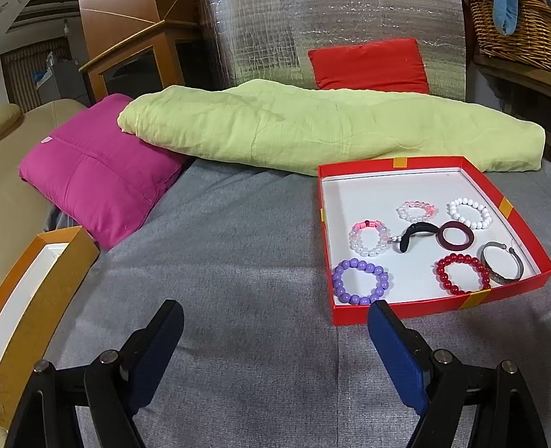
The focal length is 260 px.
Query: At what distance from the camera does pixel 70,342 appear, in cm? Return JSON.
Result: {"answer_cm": 23.5}
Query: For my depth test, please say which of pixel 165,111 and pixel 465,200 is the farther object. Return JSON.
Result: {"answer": "pixel 165,111"}
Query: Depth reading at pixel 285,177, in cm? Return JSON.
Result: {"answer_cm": 44.4}
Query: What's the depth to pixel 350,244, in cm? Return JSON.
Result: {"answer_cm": 28.4}
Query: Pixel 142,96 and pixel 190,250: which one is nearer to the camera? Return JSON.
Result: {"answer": "pixel 190,250"}
